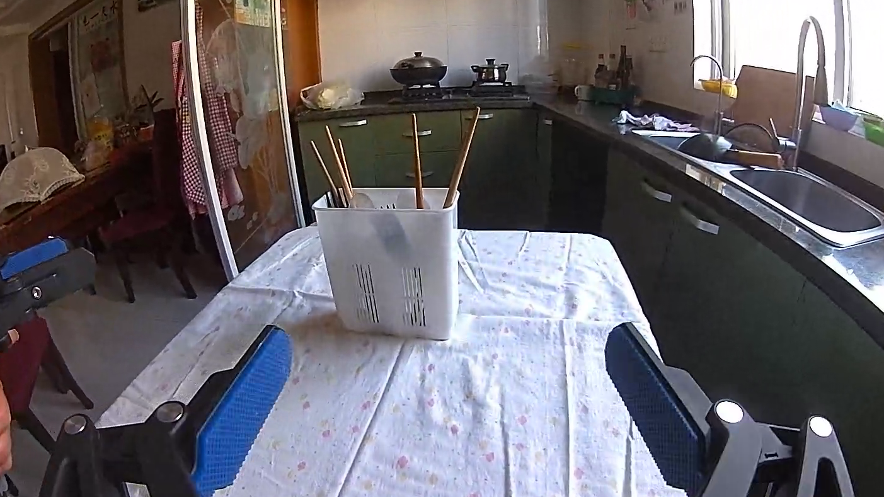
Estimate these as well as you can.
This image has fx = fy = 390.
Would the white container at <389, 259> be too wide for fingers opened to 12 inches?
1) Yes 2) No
2
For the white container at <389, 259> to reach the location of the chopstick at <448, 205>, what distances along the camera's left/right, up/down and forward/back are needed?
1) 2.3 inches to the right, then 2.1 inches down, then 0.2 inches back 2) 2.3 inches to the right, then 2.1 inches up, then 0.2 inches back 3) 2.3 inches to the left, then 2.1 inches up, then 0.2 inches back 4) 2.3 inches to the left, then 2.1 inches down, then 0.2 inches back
2
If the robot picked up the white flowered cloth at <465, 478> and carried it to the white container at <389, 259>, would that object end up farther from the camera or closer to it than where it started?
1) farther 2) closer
1
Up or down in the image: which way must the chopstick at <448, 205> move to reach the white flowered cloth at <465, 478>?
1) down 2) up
1
